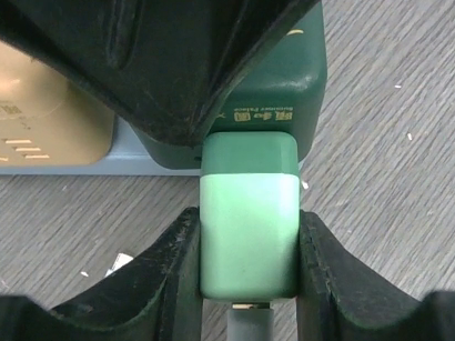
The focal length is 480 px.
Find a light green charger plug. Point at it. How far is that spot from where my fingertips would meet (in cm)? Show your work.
Where the fingertips would meet: pixel (247, 223), depth ≈ 14.9 cm
Light green charger plug: pixel (251, 183), depth ≈ 12.8 cm
Ahead = object depth - fingertip depth = 12.8 - 14.9 = -2.1 cm
Right of the fingertips ≈ 0.1 cm
Down from the fingertips ≈ -1.3 cm
Total distance = sqrt(ahead^2 + right^2 + down^2) = sqrt((-2.1)^2 + 0.1^2 + (-1.3)^2) = 2.5 cm
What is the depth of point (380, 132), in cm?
20.4
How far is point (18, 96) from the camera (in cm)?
12.2
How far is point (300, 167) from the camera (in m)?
0.198
